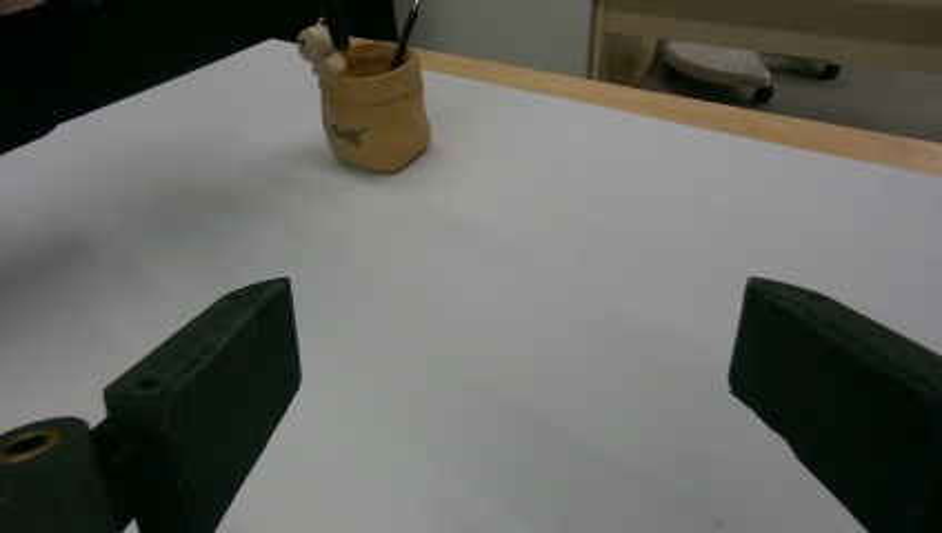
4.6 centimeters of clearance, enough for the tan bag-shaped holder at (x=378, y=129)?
No.
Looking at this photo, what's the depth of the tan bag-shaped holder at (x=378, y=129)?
Its depth is about 13.8 inches.
